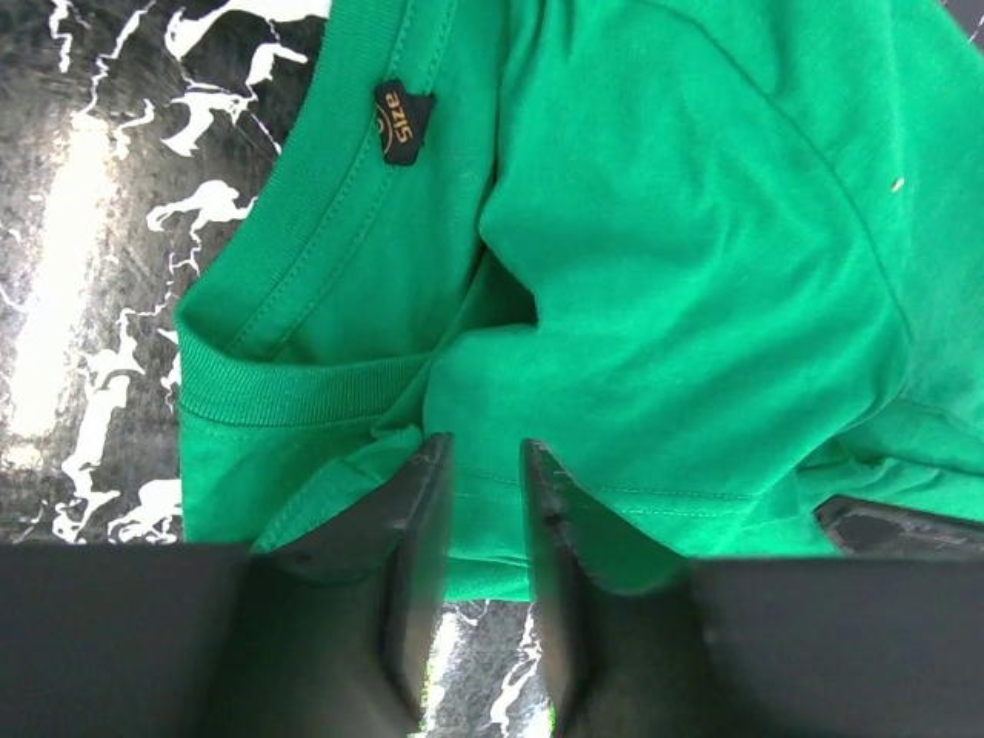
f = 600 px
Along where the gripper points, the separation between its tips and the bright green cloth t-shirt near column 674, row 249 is 57 millimetres.
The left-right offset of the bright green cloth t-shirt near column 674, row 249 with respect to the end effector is 53 millimetres right.
